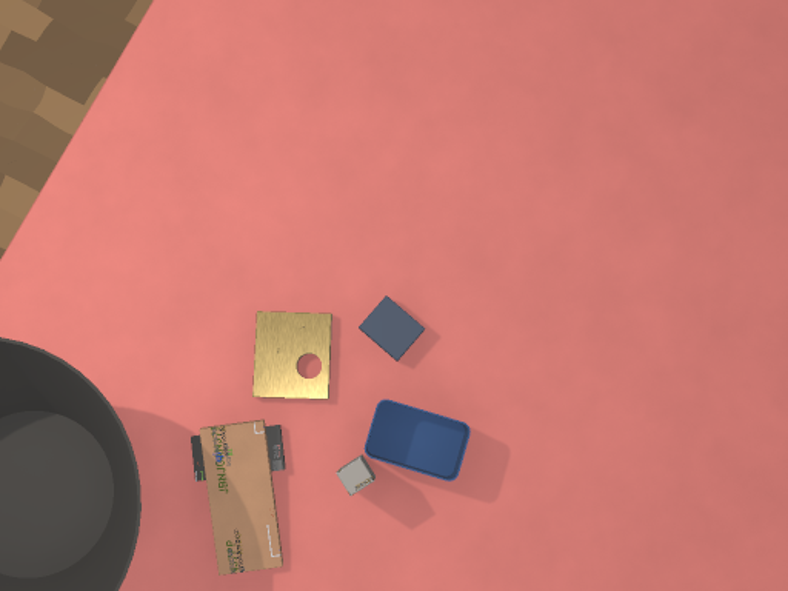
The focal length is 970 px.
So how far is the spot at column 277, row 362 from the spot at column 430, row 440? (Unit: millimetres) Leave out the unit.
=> 153
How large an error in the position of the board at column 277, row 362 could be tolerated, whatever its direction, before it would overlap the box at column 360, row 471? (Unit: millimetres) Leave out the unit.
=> 57
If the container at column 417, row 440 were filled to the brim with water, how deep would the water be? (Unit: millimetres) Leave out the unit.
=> 42
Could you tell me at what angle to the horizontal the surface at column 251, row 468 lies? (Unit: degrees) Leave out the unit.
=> 8
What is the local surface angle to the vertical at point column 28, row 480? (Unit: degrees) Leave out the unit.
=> 90
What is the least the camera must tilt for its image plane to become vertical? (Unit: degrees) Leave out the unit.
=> 83
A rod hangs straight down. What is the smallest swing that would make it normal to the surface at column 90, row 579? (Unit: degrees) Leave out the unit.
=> 67
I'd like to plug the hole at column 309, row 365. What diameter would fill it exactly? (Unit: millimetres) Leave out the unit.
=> 23
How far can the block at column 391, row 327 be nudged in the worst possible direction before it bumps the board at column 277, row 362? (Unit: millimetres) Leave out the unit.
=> 25
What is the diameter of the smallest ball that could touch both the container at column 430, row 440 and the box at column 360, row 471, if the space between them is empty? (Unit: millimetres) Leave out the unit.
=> 5
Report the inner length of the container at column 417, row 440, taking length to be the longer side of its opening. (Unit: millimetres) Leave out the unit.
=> 80
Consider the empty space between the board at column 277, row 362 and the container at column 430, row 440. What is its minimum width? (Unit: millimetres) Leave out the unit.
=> 43
